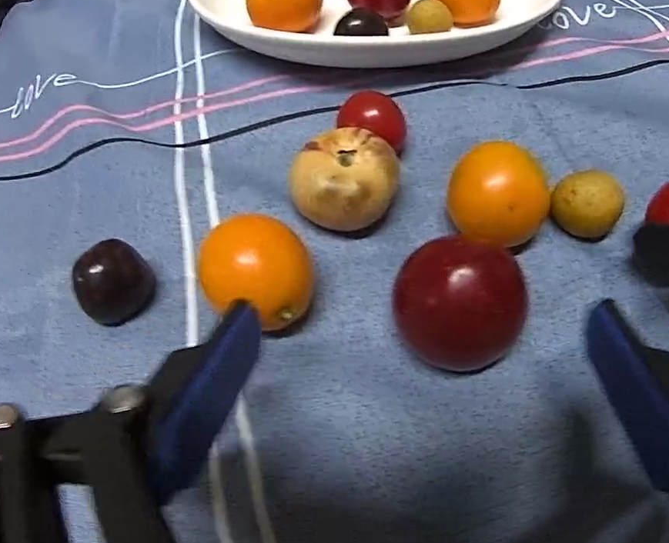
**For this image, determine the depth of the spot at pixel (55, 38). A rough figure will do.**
12 in.

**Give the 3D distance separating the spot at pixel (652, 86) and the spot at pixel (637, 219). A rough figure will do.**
4 in.

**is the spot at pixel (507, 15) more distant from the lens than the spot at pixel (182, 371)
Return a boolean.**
True

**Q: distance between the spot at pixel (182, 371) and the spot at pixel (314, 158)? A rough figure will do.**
4 in.

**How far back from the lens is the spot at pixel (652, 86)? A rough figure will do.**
8 in.

